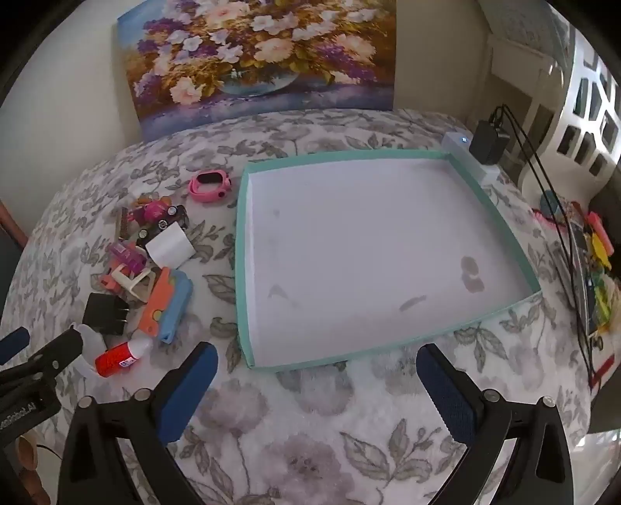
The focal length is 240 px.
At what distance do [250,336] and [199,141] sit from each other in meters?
0.396

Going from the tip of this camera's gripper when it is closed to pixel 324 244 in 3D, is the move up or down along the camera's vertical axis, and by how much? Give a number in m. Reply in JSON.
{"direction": "up", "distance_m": 0.064}

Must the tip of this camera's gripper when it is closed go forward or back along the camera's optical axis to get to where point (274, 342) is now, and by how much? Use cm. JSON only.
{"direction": "forward", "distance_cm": 5.7}

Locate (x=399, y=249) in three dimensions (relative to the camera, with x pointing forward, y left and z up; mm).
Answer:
(226, -84, 24)

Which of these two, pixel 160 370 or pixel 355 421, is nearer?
pixel 355 421

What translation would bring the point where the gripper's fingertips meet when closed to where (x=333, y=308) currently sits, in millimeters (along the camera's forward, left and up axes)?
(70, -14, 7)

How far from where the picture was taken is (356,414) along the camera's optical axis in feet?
0.514

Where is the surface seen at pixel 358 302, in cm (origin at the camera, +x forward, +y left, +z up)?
(20.1, -3.7, -2.4)

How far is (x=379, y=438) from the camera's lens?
14.5 centimetres

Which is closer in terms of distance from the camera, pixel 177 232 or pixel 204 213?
pixel 177 232

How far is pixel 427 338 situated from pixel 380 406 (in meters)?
0.068

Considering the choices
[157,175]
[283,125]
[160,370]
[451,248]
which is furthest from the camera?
[283,125]

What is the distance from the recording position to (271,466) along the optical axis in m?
0.136

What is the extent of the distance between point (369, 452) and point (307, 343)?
10.3 cm

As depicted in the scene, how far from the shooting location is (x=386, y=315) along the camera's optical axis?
0.195 metres

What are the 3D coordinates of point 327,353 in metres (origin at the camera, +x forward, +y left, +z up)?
(0.181, -0.010, -0.063)

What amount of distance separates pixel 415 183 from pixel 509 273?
165mm

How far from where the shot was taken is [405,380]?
16.8cm

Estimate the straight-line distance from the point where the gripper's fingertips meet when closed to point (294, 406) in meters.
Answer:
0.075

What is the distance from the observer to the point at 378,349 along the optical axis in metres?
0.171

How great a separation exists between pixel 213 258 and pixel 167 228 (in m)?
0.058

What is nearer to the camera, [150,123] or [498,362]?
[498,362]

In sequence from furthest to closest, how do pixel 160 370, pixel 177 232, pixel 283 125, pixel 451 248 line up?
pixel 283 125 → pixel 451 248 → pixel 177 232 → pixel 160 370

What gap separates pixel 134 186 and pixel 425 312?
483mm

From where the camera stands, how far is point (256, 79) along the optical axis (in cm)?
35.1

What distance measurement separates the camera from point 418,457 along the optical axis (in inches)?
5.25

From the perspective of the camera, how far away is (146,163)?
0.359 metres
